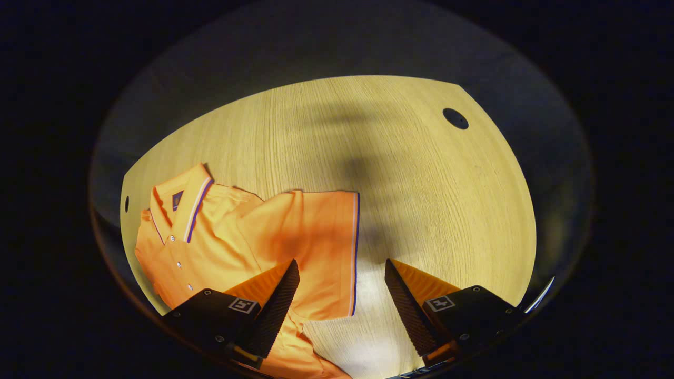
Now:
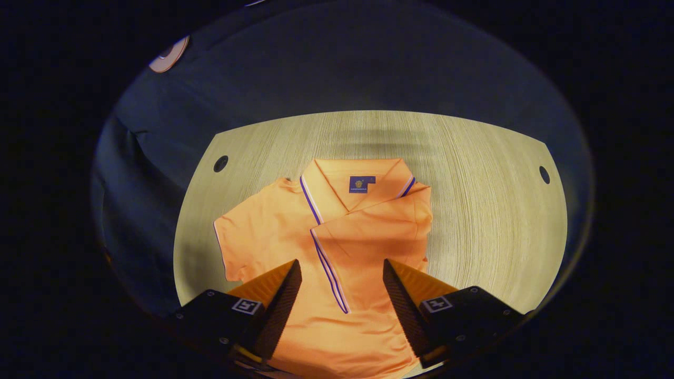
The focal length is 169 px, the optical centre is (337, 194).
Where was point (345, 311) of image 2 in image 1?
hidden
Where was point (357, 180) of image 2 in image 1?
[174, 198]
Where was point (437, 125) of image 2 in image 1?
[258, 102]
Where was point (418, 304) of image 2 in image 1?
on the gripper
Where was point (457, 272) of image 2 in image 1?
hidden
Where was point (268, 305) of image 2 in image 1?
on the gripper
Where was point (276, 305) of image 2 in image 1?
on the gripper
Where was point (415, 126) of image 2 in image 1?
[231, 114]
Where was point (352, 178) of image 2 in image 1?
[172, 197]
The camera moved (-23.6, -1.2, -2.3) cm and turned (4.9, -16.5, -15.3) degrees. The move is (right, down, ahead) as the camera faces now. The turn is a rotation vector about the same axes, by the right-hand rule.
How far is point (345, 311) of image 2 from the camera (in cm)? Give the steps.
Same point in image 1: hidden, so can't triangulate
Depth by eye ≈ 18.7 cm
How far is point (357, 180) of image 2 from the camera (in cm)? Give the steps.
Same point in image 1: (174, 198)
Lens distortion: too large to triangulate
Depth by eye ≈ 27.5 cm
